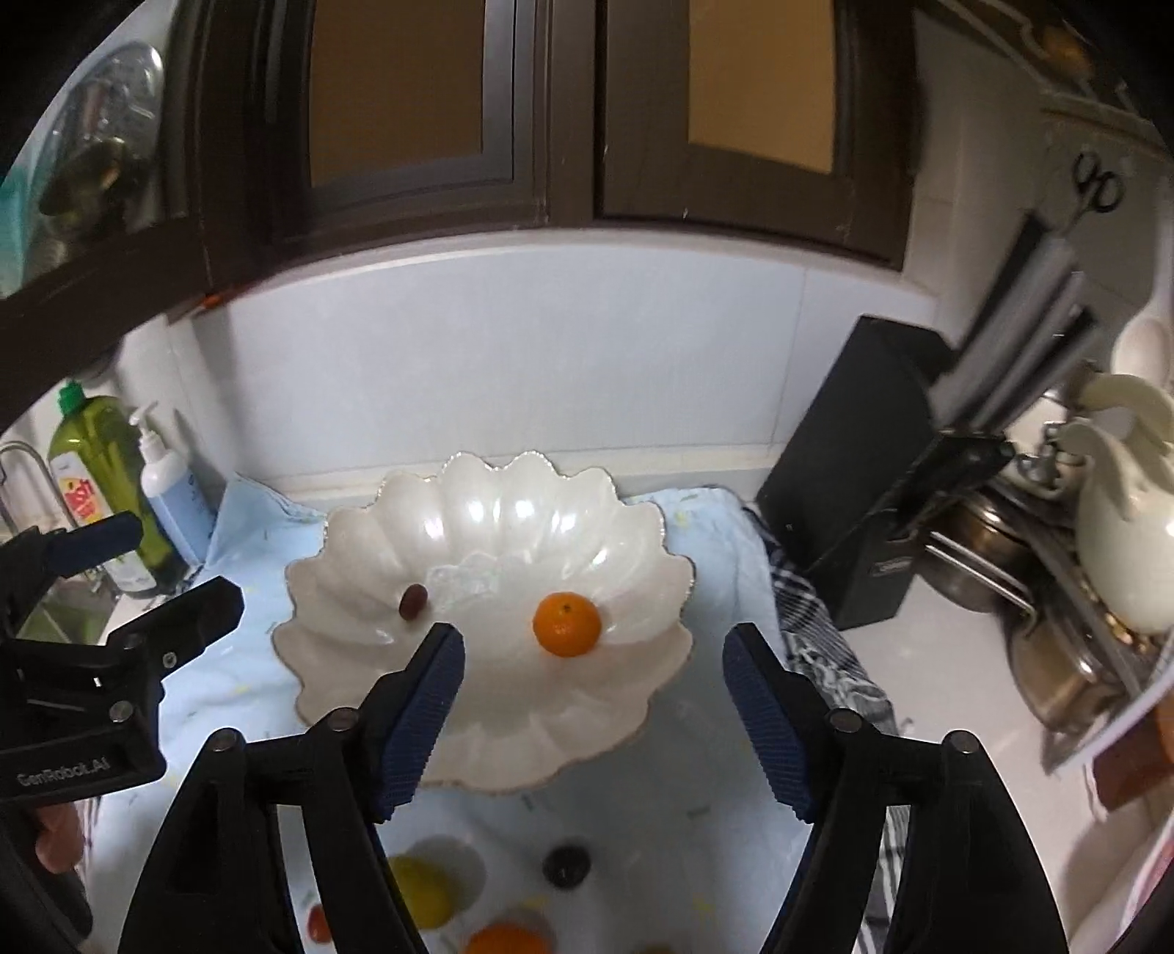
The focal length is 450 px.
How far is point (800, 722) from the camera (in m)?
0.073
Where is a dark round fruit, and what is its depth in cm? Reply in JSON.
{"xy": [567, 864], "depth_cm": 18.3}
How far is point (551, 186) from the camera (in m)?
0.321
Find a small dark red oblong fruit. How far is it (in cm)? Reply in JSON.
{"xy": [413, 602], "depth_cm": 32.5}
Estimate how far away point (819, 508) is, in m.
0.329
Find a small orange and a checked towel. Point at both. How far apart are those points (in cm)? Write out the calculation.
Small orange: pixel (567, 624), depth ≈ 29.3 cm
Checked towel: pixel (830, 654), depth ≈ 30.4 cm
Gap across the image ≈ 20.4 cm
Depth gap = 30.4 − 29.3 = 1.1 cm
Distance = √(gap across the image² + depth gap²) = √(20.4² + 1.1²) = 20.4 cm
